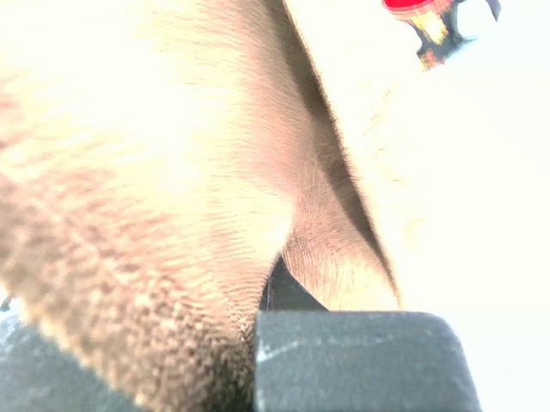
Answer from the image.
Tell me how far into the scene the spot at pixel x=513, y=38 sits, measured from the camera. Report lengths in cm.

46.6 centimetres

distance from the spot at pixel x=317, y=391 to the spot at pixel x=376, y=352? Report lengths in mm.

7 millimetres

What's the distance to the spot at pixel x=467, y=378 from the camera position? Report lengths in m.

0.031 metres

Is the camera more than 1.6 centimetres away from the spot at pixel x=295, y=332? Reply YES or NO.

YES

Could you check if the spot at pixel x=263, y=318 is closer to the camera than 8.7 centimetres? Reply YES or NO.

YES

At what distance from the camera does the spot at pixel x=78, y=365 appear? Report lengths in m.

0.032 metres

